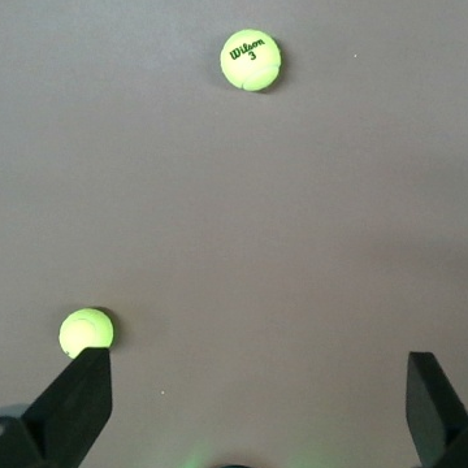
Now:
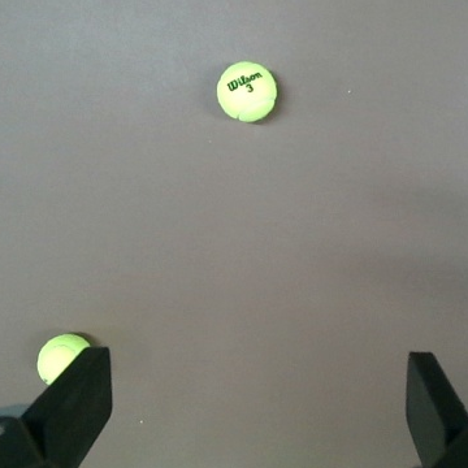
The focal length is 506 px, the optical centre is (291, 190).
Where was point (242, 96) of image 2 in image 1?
[245, 65]
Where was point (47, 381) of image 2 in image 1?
[66, 357]
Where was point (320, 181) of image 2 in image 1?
[329, 149]
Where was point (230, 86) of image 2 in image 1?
[233, 54]
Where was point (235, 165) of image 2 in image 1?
[243, 136]
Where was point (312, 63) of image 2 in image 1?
[316, 28]
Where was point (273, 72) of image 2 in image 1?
[276, 38]
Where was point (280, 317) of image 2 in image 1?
[294, 287]
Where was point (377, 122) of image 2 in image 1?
[385, 86]
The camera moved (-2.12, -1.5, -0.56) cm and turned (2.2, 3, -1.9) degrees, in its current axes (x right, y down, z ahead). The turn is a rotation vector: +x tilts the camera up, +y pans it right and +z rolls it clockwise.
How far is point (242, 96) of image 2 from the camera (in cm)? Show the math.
Same point in image 1: (245, 65)
Lens distortion: small
Without the rotation = (245, 65) rotated by (-2.2, -3, 1.9) degrees = (223, 83)
Disparity in x = 223 - 242 = -19 px
Pixels from centre = 223 - 291 = -68 px
Depth = (focal length * move right - pixels from centre * move ahead) / disparity = (506 * (-2.12) - (-68) * (-0.56)) / (-19) = (-1072.72 - 38.08) / (-19) = -1110.8 / (-19) = 58.5 cm
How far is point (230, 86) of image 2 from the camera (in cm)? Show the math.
Same point in image 1: (233, 54)
Lens distortion: small
Without the rotation = (233, 54) rotated by (-2.2, -3, 1.9) degrees = (211, 71)
Disparity in x = 211 - 230 = -19 px
Pixels from centre = 211 - 291 = -80 px
Depth = (focal length * move right - pixels from centre * move ahead) / disparity = (506 * (-2.12) - (-80) * (-0.56)) / (-19) = (-1072.72 - 44.8) / (-19) = -1117.52 / (-19) = 58.8 cm
